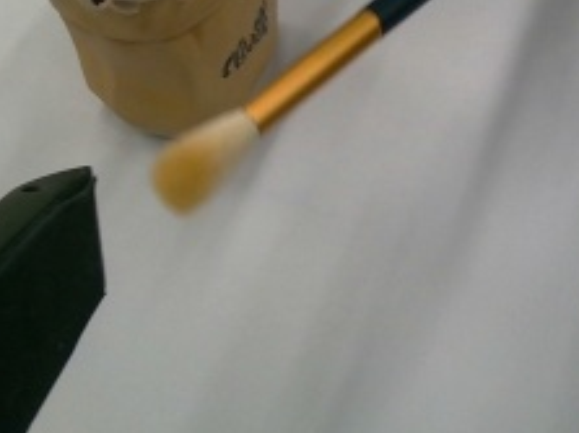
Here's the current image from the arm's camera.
Let me know the depth of the spot at pixel (128, 84).
1: 380 millimeters 2: 196 millimeters
2
Let me know the depth of the spot at pixel (466, 211).
1: 209 millimeters 2: 564 millimeters 3: 343 millimeters
1
Let me know the depth of the spot at pixel (458, 133).
1: 221 millimeters 2: 137 millimeters
1
Let me know the depth of the spot at pixel (68, 379).
1: 198 millimeters 2: 415 millimeters
1
Let me know the depth of the spot at pixel (237, 278).
1: 107 millimeters 2: 206 millimeters 3: 397 millimeters
2
Let me know the depth of the spot at pixel (92, 97).
1: 241 millimeters 2: 374 millimeters 3: 100 millimeters 4: 156 millimeters
1
Give me the direct distance from the spot at pixel (466, 211) to the spot at pixel (1, 81).
1: 147 millimeters 2: 207 millimeters
2
In this picture, how far from the camera is the spot at pixel (1, 81)?
1: 440 millimeters 2: 777 millimeters 3: 141 millimeters 4: 249 millimeters
4
